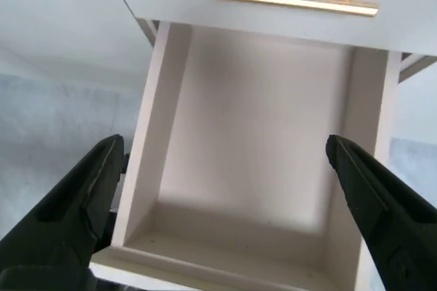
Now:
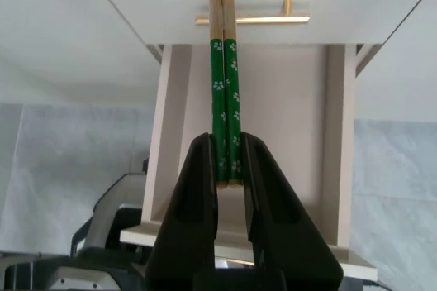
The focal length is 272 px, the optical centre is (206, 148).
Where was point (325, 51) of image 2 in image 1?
[351, 55]
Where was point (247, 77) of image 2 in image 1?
[255, 73]
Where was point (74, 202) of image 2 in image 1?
[36, 191]
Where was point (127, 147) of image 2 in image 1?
[103, 134]
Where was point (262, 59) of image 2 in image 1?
[275, 55]
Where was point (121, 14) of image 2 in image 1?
out of view
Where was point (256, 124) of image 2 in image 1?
[260, 131]
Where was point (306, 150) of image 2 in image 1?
[315, 168]
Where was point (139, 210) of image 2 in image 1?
[110, 212]
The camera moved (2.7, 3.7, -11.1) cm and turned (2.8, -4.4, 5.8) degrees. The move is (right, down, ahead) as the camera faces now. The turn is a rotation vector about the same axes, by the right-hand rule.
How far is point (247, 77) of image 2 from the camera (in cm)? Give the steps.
Match in image 1: (255, 73)
Lens distortion: small
Corrected for the turn = (255, 73) rotated by (-2.8, 4.4, -5.8) degrees = (269, 80)
Shift in x = 269 - 247 = 22 px
Pixels from centre = 269 - 206 = 63 px
Depth = (focal length × move right - pixels from centre × move ahead) / shift = (272 × 2.7 - 63 × (-11.1)) / 22 = (734.4 - (-699.3)) / 22 = 1433.7 / 22 = 65.2 cm
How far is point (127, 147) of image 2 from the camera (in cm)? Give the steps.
Match in image 1: (103, 134)
Lens distortion: small
Corrected for the turn = (103, 134) rotated by (-2.8, 4.4, -5.8) degrees = (126, 157)
Shift in y = 157 - 147 = 10 px
Pixels from centre = 157 - 148 = 9 px
Depth = (focal length × move down - pixels from centre × move ahead) / shift = (272 × 3.7 - 9 × (-11.1)) / 10 = (1006.4 - (-99.9)) / 10 = 1106.3 / 10 = 110.6 cm
